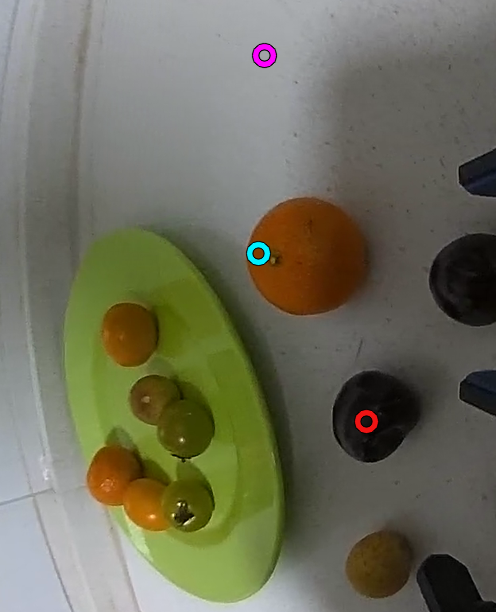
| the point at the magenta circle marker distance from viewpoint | 0.196 meters |
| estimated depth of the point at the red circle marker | 0.150 meters |
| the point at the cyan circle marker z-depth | 0.163 meters |
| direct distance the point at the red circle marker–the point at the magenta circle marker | 0.157 meters |
